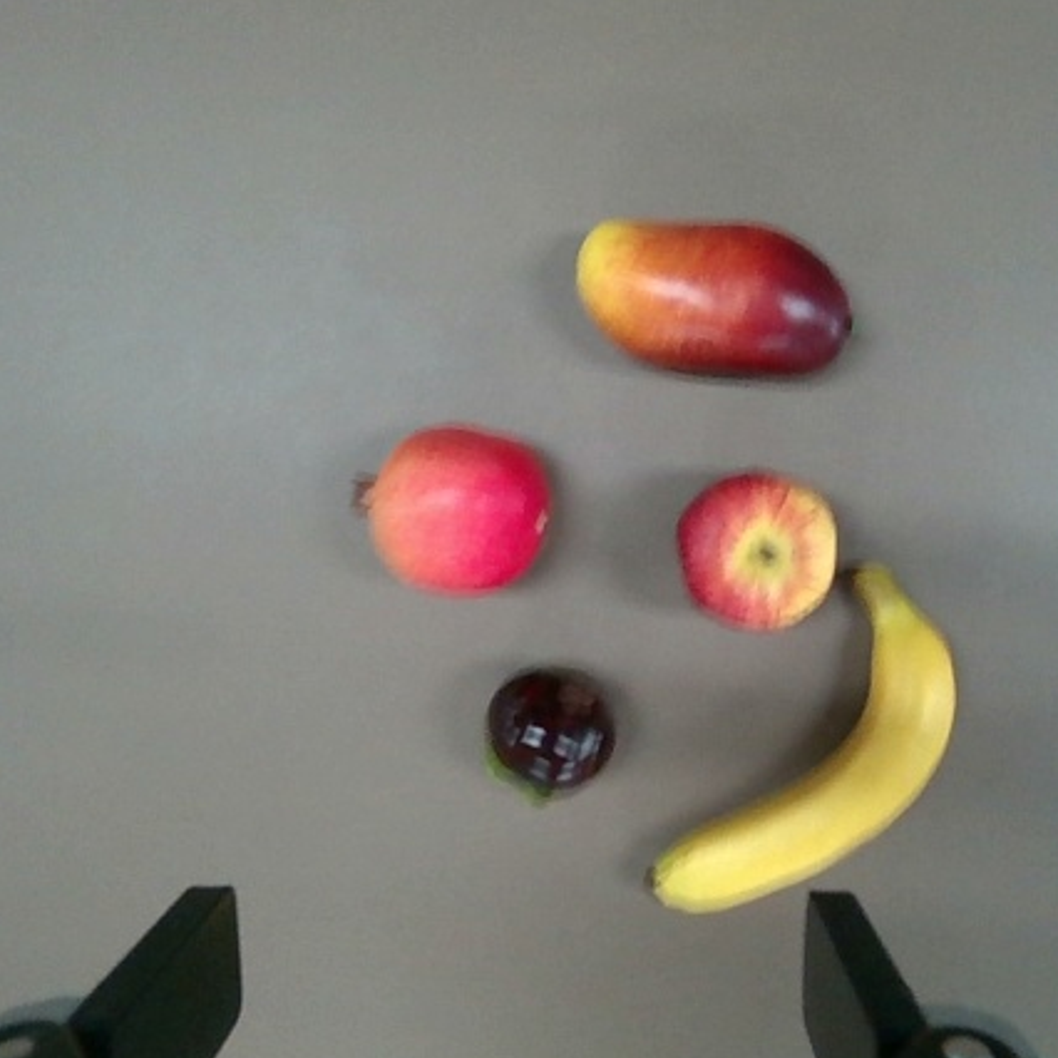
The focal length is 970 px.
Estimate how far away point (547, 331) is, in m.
0.46
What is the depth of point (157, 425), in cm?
47.3
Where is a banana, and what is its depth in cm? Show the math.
Position in the image: (803, 828)
Edges: (735, 906), (927, 619)
Size in the image = √((927 - 735)² + (906 - 619)²) = 345 px
Real size ≈ 16.5 cm
Depth = focal length × real size / size in the image = 970 × 16.5 / 345 = 46.4 cm
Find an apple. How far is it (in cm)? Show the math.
Position in the image: (758, 532)
Edges: (679, 550), (838, 550)
Size in the image = 838 - 679 = 159 px
Real size ≈ 6.8 cm
Depth = focal length × real size / size in the image = 970 × 6.8 / 159 = 41.5 cm
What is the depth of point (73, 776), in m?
0.50
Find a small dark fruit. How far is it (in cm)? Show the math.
Position in the image: (550, 718)
Edges: (519, 674), (575, 788)
Size in the image = √((575 - 519)² + (788 - 674)²) = 127 px
Real size ≈ 5.8 cm
Depth = focal length × real size / size in the image = 970 × 5.8 / 127 = 44.3 cm
